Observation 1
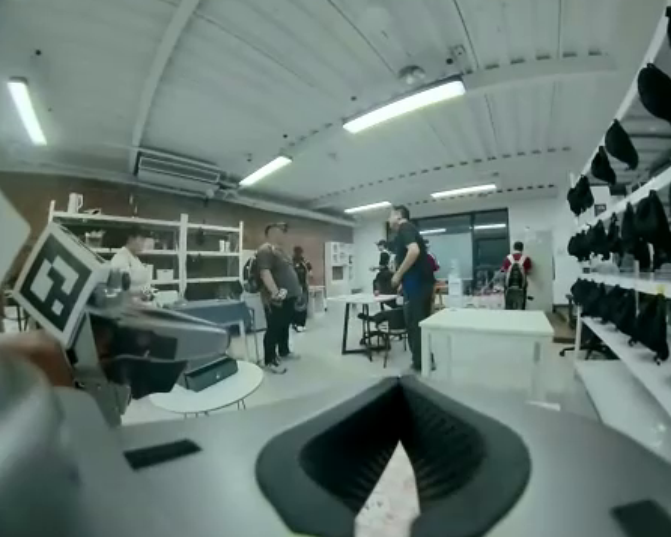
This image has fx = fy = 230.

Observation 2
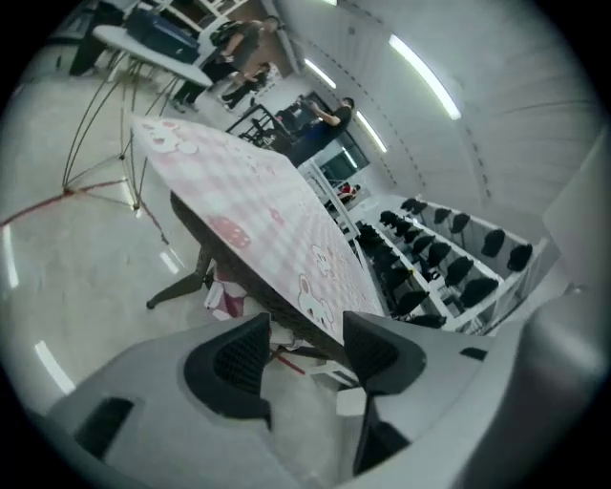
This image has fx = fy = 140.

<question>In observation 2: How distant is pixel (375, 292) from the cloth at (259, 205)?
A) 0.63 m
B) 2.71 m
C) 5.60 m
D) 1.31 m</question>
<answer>D</answer>
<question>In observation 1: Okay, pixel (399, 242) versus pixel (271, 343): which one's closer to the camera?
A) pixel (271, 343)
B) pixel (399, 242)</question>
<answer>B</answer>
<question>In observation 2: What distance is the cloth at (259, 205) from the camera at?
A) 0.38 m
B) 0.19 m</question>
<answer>B</answer>
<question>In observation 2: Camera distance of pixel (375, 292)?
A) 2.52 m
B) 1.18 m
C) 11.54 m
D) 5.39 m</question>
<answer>B</answer>
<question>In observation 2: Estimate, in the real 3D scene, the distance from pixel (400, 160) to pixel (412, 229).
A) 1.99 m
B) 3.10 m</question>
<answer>B</answer>
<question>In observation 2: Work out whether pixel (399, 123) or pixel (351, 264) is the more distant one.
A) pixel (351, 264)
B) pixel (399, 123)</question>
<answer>B</answer>
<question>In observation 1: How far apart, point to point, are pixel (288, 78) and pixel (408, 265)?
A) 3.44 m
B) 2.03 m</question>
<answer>B</answer>
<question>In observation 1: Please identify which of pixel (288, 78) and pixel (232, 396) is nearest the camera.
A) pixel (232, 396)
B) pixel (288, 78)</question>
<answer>A</answer>
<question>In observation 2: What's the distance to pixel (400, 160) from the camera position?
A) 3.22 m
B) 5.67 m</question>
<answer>A</answer>
